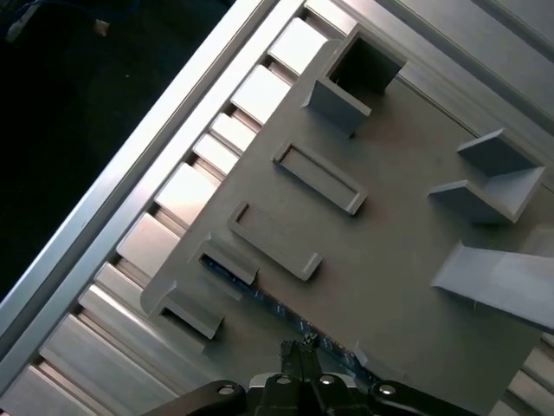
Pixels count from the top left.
**Camera-to-surface at (485, 237) range (centimeters)?**
21.3

**Estimate the distance from the camera to the surface at (211, 82). Report lengths in centimeters.**
22.0

**Tell me the distance from the viewpoint to the surface at (54, 288). Report lengths in centimeters.**
21.4

**Tell me how far into the scene the surface at (438, 147) sits, measured from the camera. Report lengths in centimeters.**
21.3

**Order the surface at (500, 308) and the surface at (428, 54) by distance to the camera: which is closest?**
surface at (500, 308)

